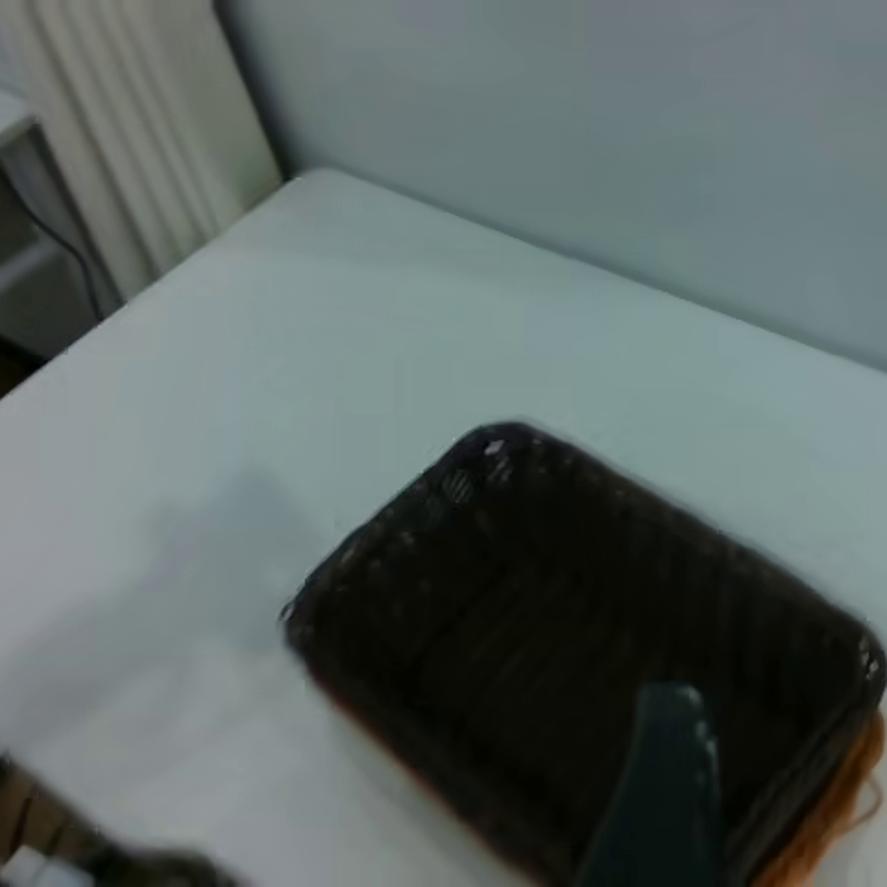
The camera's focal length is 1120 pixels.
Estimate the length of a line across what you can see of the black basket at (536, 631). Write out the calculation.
Real size ≈ 20.3 cm
Edges: (484, 837), (699, 521)
Size in pixels = √((699 − 484)² + (837 − 521)²) = 382 px
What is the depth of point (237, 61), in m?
1.084
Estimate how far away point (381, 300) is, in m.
1.001
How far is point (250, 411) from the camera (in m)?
0.926
